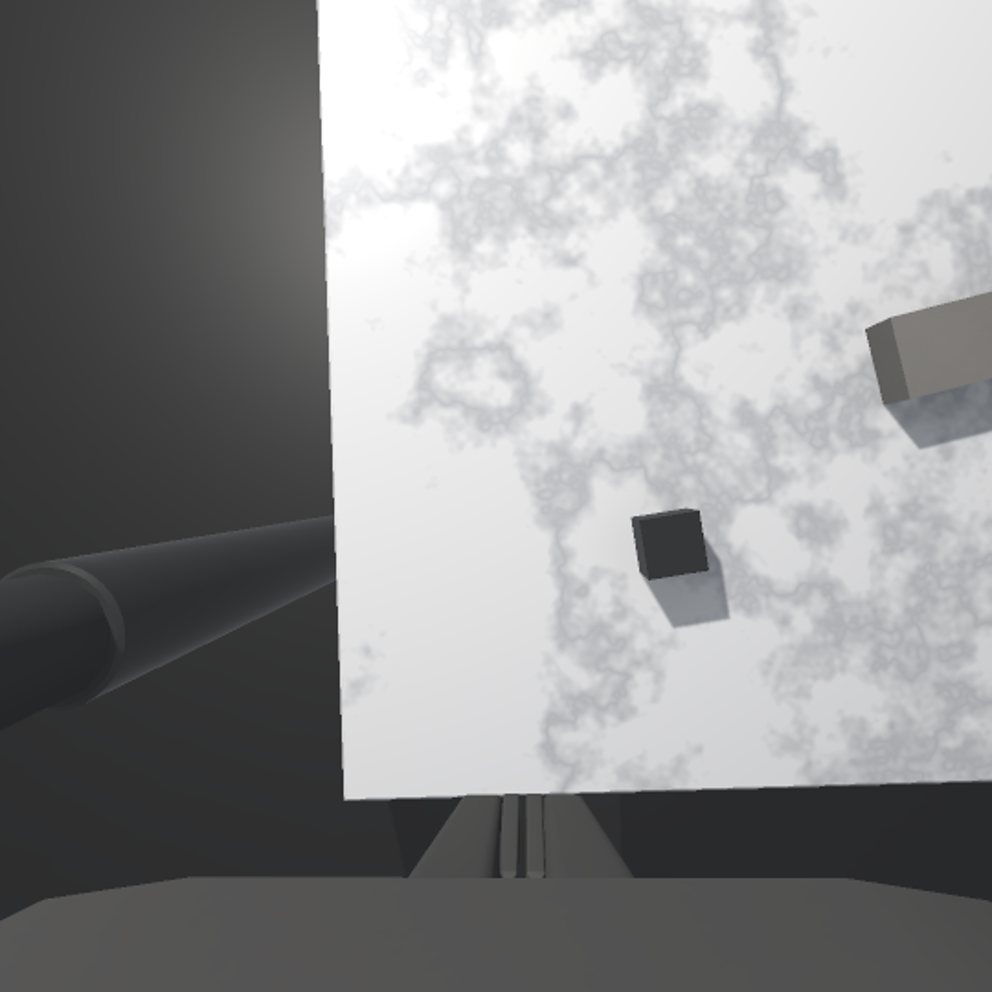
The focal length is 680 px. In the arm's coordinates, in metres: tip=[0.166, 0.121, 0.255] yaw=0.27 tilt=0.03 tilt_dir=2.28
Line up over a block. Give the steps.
Block: pixel (985, 337)
Where the gripper would land: (532, 557)
Gap right in the image ≈ 0.261 m
Gap up in the image ≈ 0.133 m
Image right, in the arm's axes = (cos(yaw), sin(yaw)) = (cos(0.27), sin(0.27)) = (0.964, 0.267)
Image up, in the arm's axes = (-sin(yaw), cos(yaw)) = (-0.267, 0.964)
Move = gap right · image right + gap up · image up = 0.261 · (0.964, 0.267) + 0.133 · (-0.267, 0.964) = (0.216, 0.198) m
Goal = tip + move = (0.166, 0.121) + (0.216, 0.198) = (0.382, 0.319) m
Distance to move = √(0.216² + 0.198²) = 0.293 m
Lined up to begin with (within 0.02 m)? 0.293 ≥ 0.02, so no
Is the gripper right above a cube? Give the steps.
Cube: pixel (669, 544)
Where the gripper would land: (532, 557)
Gap right in the image ≈ 0.079 m
Gap up in the image ≈ 0.011 m
Image right, in the arm's axes = (cos(yaw), sin(yaw)) = (cos(0.27), sin(0.27)) = (0.964, 0.267)
Image up, in the arm's axes = (-sin(yaw), cos(yaw)) = (-0.267, 0.964)
Move = gap right · image right + gap up · image up = 0.079 · (0.964, 0.267) + 0.011 · (-0.267, 0.964) = (0.073, 0.032) m
Goal = tip + move = (0.166, 0.121) + (0.073, 0.032) = (0.239, 0.153) m
Distance to move = √(0.073² + 0.032²) = 0.080 m
Lined up (within 0.02 m)? 0.080 ≥ 0.02, so no
